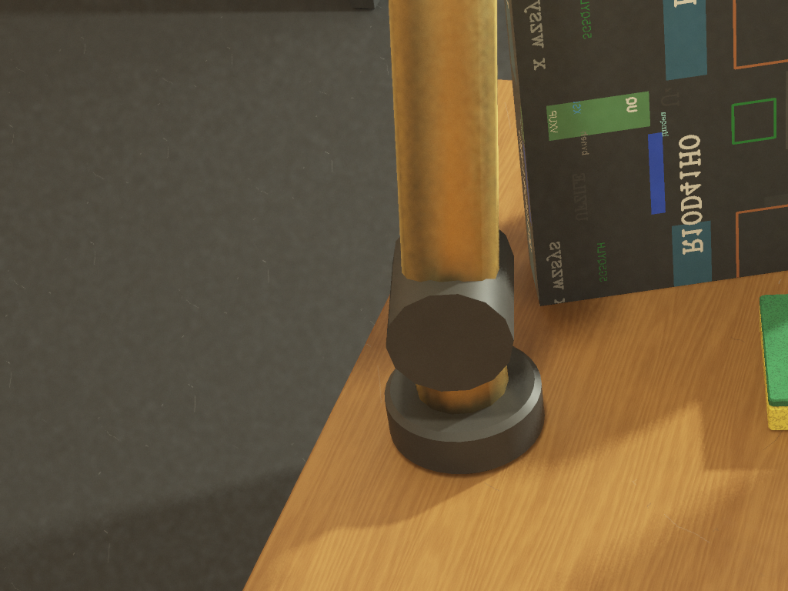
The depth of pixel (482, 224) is 1.11 m.
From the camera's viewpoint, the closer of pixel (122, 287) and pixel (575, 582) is pixel (575, 582).
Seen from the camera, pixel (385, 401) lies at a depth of 1.22 m.
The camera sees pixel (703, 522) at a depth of 1.15 m.
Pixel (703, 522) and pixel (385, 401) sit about 0.21 m from each other.
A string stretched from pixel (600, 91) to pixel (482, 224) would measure 0.16 m.
